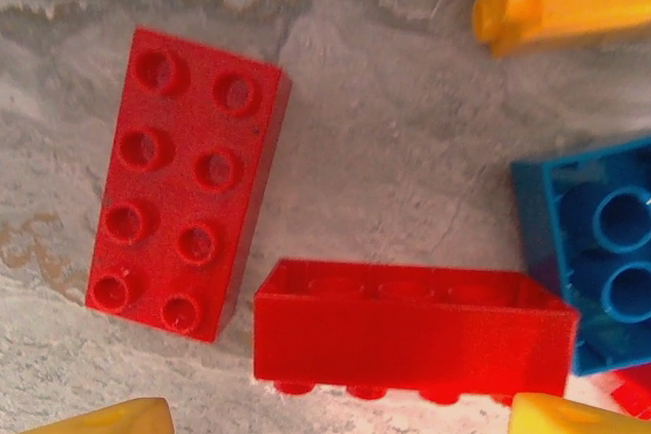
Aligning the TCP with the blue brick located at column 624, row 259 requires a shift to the right.
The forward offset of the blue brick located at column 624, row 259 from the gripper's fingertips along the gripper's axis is 21mm.
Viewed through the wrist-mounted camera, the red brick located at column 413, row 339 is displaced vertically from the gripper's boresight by 17mm up.
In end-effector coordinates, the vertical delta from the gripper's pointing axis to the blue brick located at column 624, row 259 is 26mm up.
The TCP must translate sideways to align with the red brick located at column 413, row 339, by 15mm right.
